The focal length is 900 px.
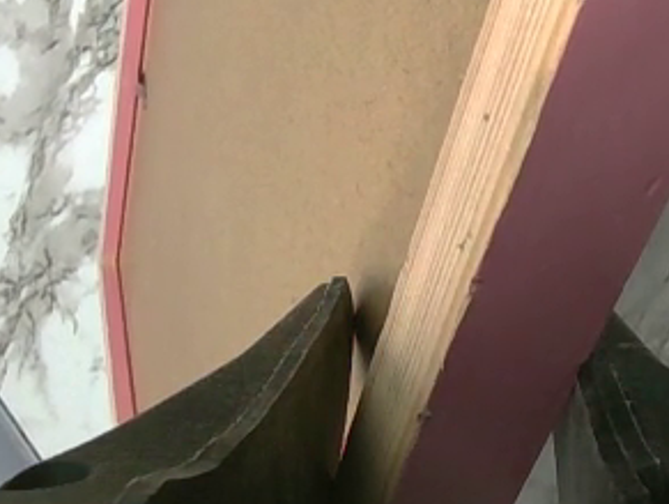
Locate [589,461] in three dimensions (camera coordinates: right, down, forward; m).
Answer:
(0.026, 0.021, 0.089)

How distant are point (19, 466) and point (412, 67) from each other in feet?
1.855

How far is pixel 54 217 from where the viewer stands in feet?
1.826

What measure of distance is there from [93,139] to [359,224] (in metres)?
0.388

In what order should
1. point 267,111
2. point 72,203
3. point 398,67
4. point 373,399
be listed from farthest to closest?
point 72,203, point 267,111, point 398,67, point 373,399

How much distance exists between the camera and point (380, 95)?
15.8cm

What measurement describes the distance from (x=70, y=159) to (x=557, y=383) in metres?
0.471

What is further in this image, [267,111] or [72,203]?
[72,203]

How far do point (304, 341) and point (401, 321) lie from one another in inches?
0.50

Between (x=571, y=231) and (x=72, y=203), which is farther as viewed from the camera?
(x=72, y=203)

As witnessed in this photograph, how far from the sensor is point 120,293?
46.8 cm

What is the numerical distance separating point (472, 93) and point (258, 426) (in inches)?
1.58

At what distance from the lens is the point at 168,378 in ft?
1.130

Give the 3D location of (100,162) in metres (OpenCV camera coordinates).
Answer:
(-0.126, -0.050, 0.525)

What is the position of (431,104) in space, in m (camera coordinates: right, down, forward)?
(0.015, -0.022, 0.137)

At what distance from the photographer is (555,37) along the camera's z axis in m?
0.079

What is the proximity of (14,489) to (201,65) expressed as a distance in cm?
24.2

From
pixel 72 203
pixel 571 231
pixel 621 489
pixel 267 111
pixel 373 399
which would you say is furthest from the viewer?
pixel 72 203

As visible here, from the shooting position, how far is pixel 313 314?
128 mm

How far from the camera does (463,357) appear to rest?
102 millimetres

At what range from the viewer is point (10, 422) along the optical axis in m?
0.650

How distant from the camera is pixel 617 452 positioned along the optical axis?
79 mm

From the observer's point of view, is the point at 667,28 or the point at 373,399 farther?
the point at 373,399
